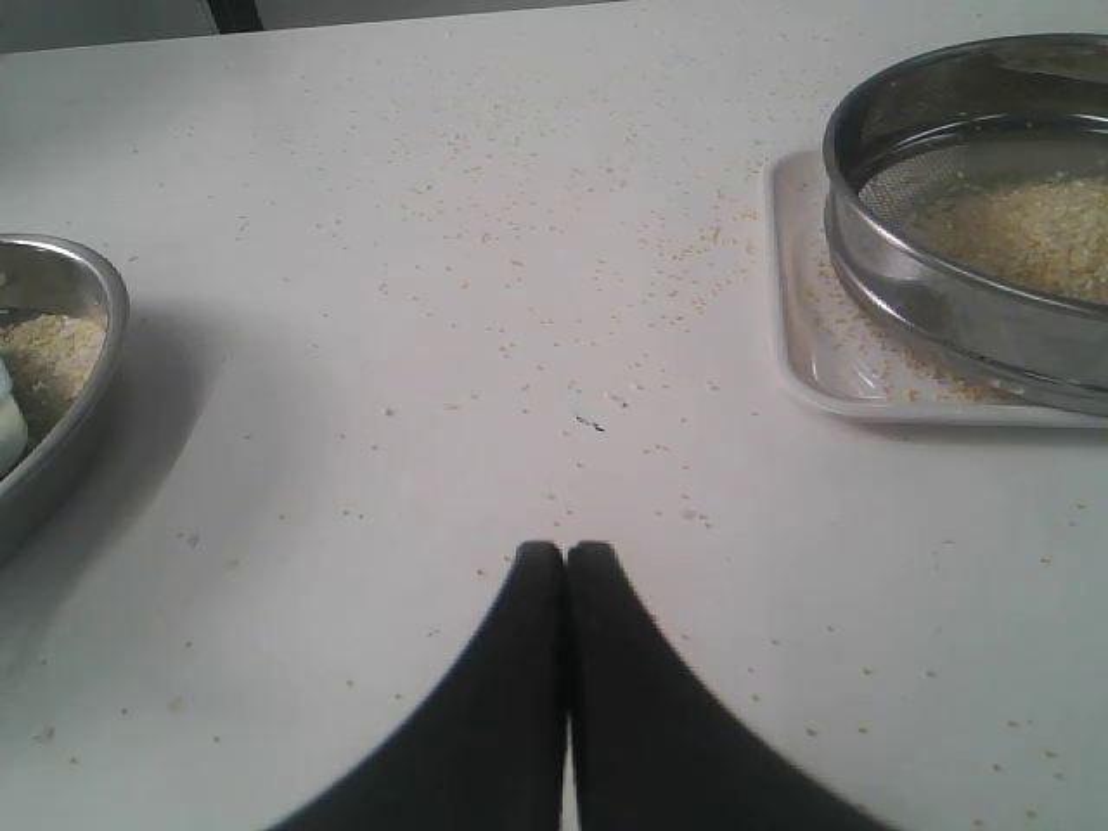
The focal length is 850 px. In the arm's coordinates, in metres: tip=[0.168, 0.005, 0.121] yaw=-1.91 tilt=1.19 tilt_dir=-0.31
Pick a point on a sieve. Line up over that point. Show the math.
Sieve: at (1010, 111)
Where the gripper would land: below the picture
Error right in the picture ≈ 0.213 m
Error up in the picture ≈ 0.326 m
Picture right, in the arm's axes = (cos(yaw), sin(yaw)) = (cos(-1.91), sin(-1.91)) = (-0.333, -0.943)
Picture up, in the arm's axes = (-sin(yaw), cos(yaw)) = (0.943, -0.333)
Move = error right × picture right + error up × picture up = 0.213 × (-0.333, -0.943) + 0.326 × (0.943, -0.333) = (0.236, -0.309) m
Target = tip + move = (0.168, 0.005) + (0.236, -0.309) = (0.404, -0.304) m
Length of the move = √(0.236² + (-0.309)²) = 0.389 m
Already lined up (within 0.02 m)? 0.389 ≥ 0.02, so no
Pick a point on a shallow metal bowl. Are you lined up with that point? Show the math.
Shallow metal bowl: at (52, 276)
Where the gripper would land: below the picture
Error right in the picture ≈ -0.237 m
Error up in the picture ≈ 0.255 m
Picture right, in the arm's axes = (cos(yaw), sin(yaw)) = (cos(-1.91), sin(-1.91)) = (-0.333, -0.943)
Picture up, in the arm's axes = (-sin(yaw), cos(yaw)) = (0.943, -0.333)
Move = error right × picture right + error up × picture up = -0.237 × (-0.333, -0.943) + 0.255 × (0.943, -0.333) = (0.319, 0.139) m
Target = tip + move = (0.168, 0.005) + (0.319, 0.139) = (0.487, 0.144) m
Length of the move = √(0.319² + 0.139²) = 0.348 m
Lined up (within 0.02 m)? 0.348 ≥ 0.02, so no
